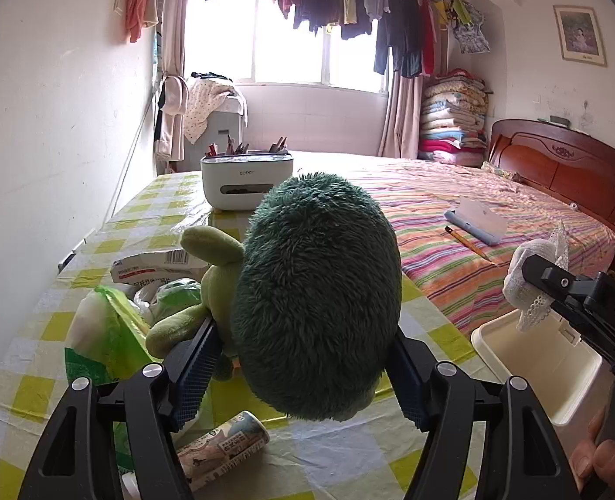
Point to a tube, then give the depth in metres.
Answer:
[223,448], 0.127 metres

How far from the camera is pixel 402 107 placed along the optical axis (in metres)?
2.552

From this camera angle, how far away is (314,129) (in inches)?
105.05

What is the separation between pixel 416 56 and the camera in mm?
1955

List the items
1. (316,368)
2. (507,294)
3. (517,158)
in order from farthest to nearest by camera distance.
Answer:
(517,158) > (507,294) > (316,368)

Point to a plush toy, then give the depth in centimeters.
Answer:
[314, 294], 8.1 centimeters

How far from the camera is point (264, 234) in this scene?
92 millimetres

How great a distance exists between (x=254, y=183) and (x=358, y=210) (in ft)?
1.580

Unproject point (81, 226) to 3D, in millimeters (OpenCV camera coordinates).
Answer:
(-739, -78, 649)

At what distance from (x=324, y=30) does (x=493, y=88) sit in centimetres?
189.3

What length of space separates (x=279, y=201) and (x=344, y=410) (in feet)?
0.267

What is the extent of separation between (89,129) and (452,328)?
1.126 m

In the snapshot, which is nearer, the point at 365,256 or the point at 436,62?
the point at 365,256

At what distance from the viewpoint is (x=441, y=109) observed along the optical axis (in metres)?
2.289

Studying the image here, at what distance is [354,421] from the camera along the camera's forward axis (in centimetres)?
17.7

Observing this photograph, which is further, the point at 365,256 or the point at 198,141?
the point at 198,141

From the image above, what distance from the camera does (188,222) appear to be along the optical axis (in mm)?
524

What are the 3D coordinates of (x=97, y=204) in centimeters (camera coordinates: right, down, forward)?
(-77.2, -16.9, 75.7)

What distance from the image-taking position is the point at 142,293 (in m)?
0.242
